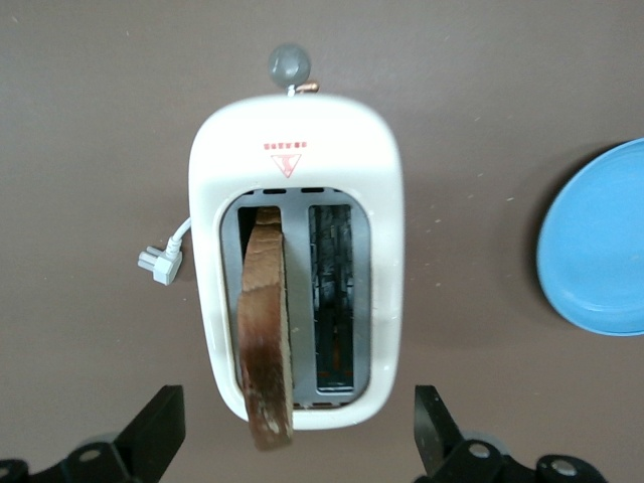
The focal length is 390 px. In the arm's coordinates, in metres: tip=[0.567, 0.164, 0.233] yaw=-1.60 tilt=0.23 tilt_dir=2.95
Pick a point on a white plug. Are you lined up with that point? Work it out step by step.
White plug: pixel (159, 265)
Where the gripper would land: (313, 300)
Gap right in the image ~ -0.160 m
Gap up in the image ~ -0.024 m, ignoring height (the point only appears above the landing spot because of the viewpoint)
Image right, in the arm's axes = (cos(yaw), sin(yaw)) = (cos(-1.60), sin(-1.60)) = (-0.029, -1.000)
Image up, in the arm's axes = (-sin(yaw), cos(yaw)) = (1.000, -0.029)
Move = gap right * image right + gap up * image up = -0.160 * (-0.029, -1.000) + (-0.024) * (1.000, -0.029) = (-0.019, 0.161) m
New position = tip + move = (0.567, 0.164) + (-0.019, 0.161) = (0.548, 0.325) m
Length of the move = sqrt((-0.019)**2 + 0.161**2) = 0.162 m
Lined up (within 0.02 m)? 0.162 >= 0.02, so no
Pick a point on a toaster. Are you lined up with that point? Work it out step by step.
Toaster: pixel (298, 132)
Where the gripper would land: (313, 300)
Gap right in the image ~ -0.005 m
Gap up in the image ~ 0.103 m
Image right, in the arm's axes = (cos(yaw), sin(yaw)) = (cos(-1.60), sin(-1.60)) = (-0.029, -1.000)
Image up, in the arm's axes = (-sin(yaw), cos(yaw)) = (1.000, -0.029)
Move = gap right * image right + gap up * image up = -0.005 * (-0.029, -1.000) + 0.103 * (1.000, -0.029) = (0.103, 0.002) m
New position = tip + move = (0.567, 0.164) + (0.103, 0.002) = (0.670, 0.166) m
Length of the move = sqrt(0.103**2 + 0.002**2) = 0.103 m
Lined up (within 0.02 m)? 0.103 >= 0.02, so no
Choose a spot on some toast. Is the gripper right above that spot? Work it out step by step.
Toast: pixel (266, 322)
Where the gripper would land: (313, 300)
Gap right in the image ~ -0.017 m
Gap up in the image ~ 0.024 m, ignoring height (the point only appears below the landing spot because of the viewpoint)
Image right, in the arm's axes = (cos(yaw), sin(yaw)) = (cos(-1.60), sin(-1.60)) = (-0.029, -1.000)
Image up, in the arm's axes = (-sin(yaw), cos(yaw)) = (1.000, -0.029)
Move = gap right * image right + gap up * image up = -0.017 * (-0.029, -1.000) + 0.024 * (1.000, -0.029) = (0.024, 0.016) m
New position = tip + move = (0.567, 0.164) + (0.024, 0.016) = (0.591, 0.180) m
Length of the move = sqrt(0.024**2 + 0.016**2) = 0.029 m
Lined up (within 0.02 m)? 0.029 >= 0.02, so no
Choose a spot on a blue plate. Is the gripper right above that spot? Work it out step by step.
Blue plate: pixel (596, 242)
Where the gripper would land: (313, 300)
Gap right in the image ~ 0.272 m
Gap up in the image ~ -0.013 m, ignoring height (the point only appears above the landing spot because of the viewpoint)
Image right, in the arm's axes = (cos(yaw), sin(yaw)) = (cos(-1.60), sin(-1.60)) = (-0.029, -1.000)
Image up, in the arm's axes = (-sin(yaw), cos(yaw)) = (1.000, -0.029)
Move = gap right * image right + gap up * image up = 0.272 * (-0.029, -1.000) + (-0.013) * (1.000, -0.029) = (-0.021, -0.272) m
New position = tip + move = (0.567, 0.164) + (-0.021, -0.272) = (0.546, -0.108) m
Length of the move = sqrt((-0.021)**2 + (-0.272)**2) = 0.273 m
Lined up (within 0.02 m)? 0.273 >= 0.02, so no
